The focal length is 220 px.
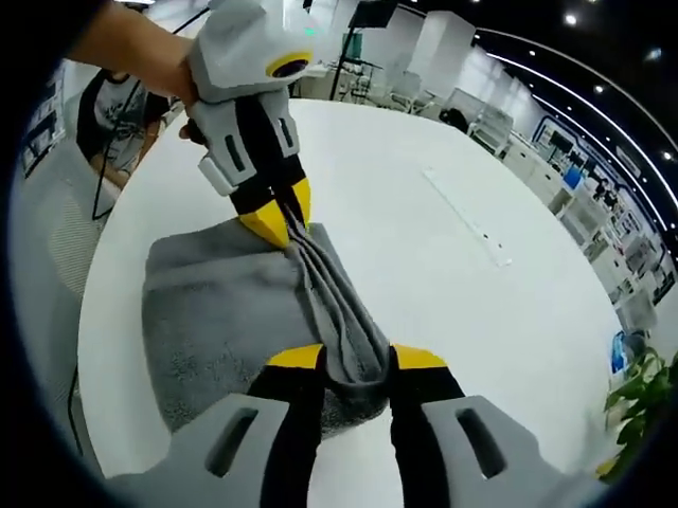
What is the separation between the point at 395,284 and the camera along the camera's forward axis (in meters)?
0.22

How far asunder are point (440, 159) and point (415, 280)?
40.3cm

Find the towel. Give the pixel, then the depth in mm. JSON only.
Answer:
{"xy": [212, 307], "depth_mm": 128}

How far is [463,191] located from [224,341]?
0.46 meters

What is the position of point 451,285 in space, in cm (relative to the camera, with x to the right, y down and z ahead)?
(11.6, 4.4, 23.7)

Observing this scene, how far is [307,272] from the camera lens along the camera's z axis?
0.16m

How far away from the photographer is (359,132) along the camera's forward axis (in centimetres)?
48.3

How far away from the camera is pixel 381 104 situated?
246.9 centimetres

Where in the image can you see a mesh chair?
(48, 254)

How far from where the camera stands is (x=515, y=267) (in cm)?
29.1

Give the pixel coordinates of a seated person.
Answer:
(117, 106)

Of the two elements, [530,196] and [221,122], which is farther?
[530,196]

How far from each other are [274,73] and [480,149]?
0.93 meters

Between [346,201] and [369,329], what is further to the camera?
[346,201]

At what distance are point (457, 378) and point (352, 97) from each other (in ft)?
8.99

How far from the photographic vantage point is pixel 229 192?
13.1cm

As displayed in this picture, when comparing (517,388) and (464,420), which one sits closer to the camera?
(464,420)

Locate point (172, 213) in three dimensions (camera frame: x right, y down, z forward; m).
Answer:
(-0.222, -0.042, 0.212)

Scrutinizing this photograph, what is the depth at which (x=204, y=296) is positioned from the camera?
132 millimetres

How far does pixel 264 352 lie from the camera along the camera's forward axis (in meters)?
0.12
